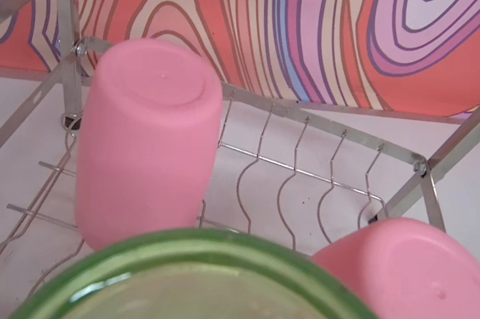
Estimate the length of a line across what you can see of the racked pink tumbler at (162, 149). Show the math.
True size ≈ 6.5 cm
Endpoints: (80, 138), (214, 157)
Size in the image = sqrt((214 - 80)^2 + (157 - 138)^2) = 135 px
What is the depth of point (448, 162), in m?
0.28
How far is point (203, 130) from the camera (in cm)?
16.1
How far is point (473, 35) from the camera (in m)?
0.46
